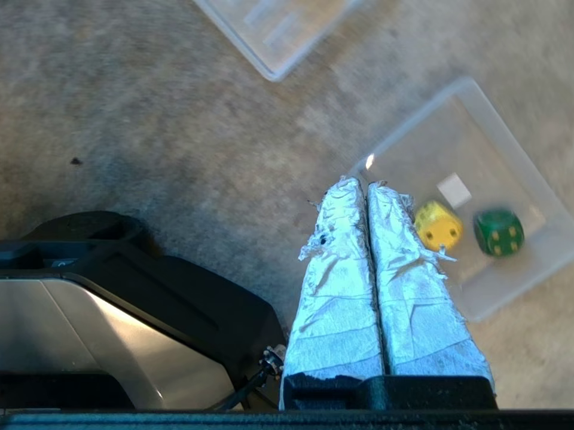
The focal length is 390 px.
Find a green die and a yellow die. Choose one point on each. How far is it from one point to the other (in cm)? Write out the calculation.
Green die: at (498, 229), depth ≈ 48.9 cm
Yellow die: at (437, 223), depth ≈ 48.4 cm
Offset in the image plane ≈ 7.9 cm
Depth offset = 48.9 − 48.4 = 0.5 cm
Straight-line distance = √(offset in the image plane² + depth offset²) = √(7.9² + 0.5²) = 7.9 cm
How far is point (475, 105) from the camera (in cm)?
48.2
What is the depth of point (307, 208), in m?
0.538
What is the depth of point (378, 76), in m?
0.475
